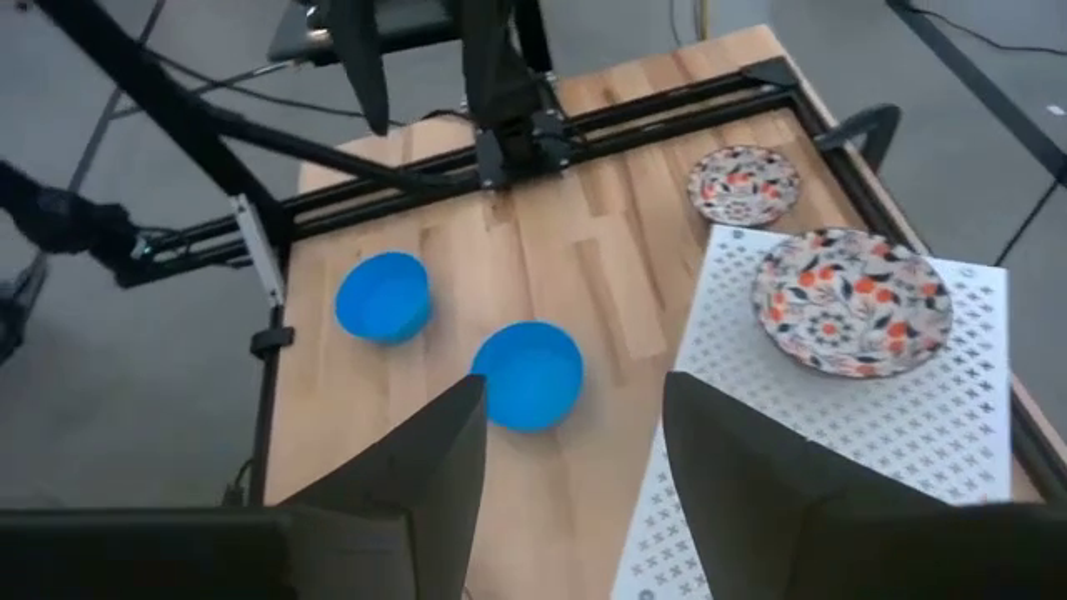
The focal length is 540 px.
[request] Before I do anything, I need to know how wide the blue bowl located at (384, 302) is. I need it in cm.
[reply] approximately 11.5cm
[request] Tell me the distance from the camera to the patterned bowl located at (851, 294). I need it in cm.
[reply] approximately 38.6cm
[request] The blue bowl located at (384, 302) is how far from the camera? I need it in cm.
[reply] approximately 68.6cm
